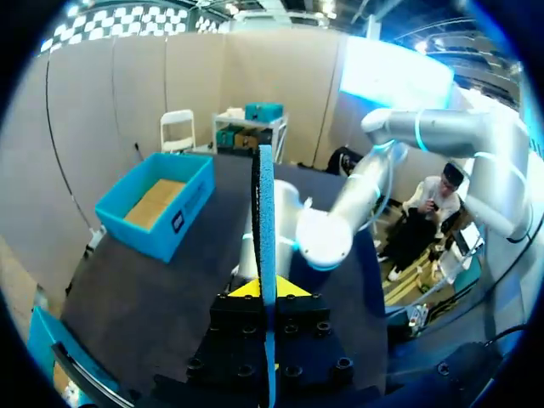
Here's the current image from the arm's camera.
Q: Which of the two, the spot at (393, 83) or the spot at (195, 266), is further from the camera? Tell me briefly.
A: The spot at (393, 83) is further away.
Q: From the camera, how far is the spot at (331, 83)? Report lengths in cm. Tell me briefly.
A: Around 158.2 centimeters.
Q: What is the depth value of the spot at (169, 102)? Report lengths in cm. Tell me briefly.
A: Around 175.2 centimeters.
Q: Camera distance of the spot at (401, 116)? Report lengths in cm. Tell me briefly.
A: Looks like 30.4 centimeters.
